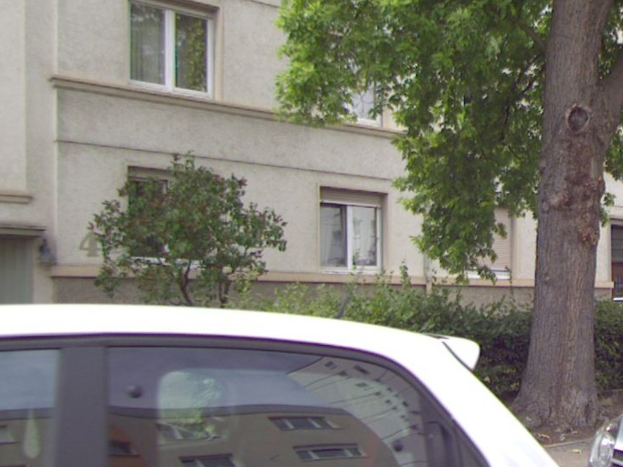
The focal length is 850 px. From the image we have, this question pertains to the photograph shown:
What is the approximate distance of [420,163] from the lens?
37.0 feet

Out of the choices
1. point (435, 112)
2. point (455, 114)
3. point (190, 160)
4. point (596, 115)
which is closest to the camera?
point (596, 115)

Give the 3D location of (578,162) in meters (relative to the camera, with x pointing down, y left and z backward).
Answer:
(-0.75, -2.84, -8.78)

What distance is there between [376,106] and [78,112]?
731cm

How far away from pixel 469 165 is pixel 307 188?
6329 mm

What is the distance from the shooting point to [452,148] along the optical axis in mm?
10955

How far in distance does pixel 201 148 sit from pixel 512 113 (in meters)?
6.97

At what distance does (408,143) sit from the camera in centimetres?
1081

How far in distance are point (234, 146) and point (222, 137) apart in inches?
10.3

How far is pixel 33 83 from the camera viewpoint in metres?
15.0

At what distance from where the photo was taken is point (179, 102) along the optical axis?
1598 cm

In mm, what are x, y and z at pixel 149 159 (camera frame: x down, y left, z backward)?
(-1213, 2680, -15689)

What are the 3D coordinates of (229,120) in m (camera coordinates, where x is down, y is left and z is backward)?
(-1.98, 1.42, -16.43)

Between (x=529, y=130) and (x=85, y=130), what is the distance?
7.67 metres

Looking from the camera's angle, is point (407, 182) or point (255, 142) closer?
point (407, 182)

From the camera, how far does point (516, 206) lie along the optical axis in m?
12.4

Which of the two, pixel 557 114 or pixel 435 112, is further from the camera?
pixel 435 112

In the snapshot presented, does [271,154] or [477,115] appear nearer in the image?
[477,115]

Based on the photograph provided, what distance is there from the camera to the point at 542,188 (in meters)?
9.22

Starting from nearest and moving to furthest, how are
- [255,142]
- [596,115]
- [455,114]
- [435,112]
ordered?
[596,115]
[455,114]
[435,112]
[255,142]

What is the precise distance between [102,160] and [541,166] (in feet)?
27.8

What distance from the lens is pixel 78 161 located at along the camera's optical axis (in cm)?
1512

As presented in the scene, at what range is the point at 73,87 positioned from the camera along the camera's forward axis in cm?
1517
